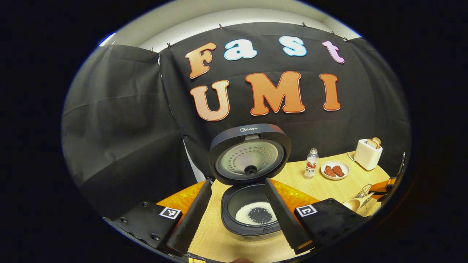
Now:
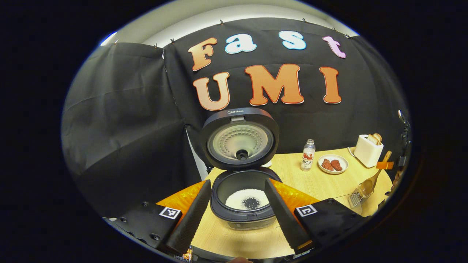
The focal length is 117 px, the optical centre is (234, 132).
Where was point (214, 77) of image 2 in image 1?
[213, 85]
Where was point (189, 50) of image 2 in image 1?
[186, 56]
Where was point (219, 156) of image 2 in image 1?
[227, 173]
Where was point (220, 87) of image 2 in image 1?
[219, 96]
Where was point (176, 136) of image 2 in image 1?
[173, 147]
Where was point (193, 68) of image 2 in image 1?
[191, 76]
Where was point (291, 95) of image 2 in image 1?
[292, 103]
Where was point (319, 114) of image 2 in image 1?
[320, 122]
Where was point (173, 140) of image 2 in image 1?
[171, 151]
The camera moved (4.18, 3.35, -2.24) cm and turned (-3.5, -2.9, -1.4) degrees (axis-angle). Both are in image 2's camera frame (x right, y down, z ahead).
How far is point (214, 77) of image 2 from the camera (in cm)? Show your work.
Same point in image 1: (213, 85)
Lens distortion: too large to triangulate
Estimated depth: about 77.7 cm
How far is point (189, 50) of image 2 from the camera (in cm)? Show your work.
Same point in image 1: (186, 56)
Lens distortion: too large to triangulate
Estimated depth: about 75.4 cm
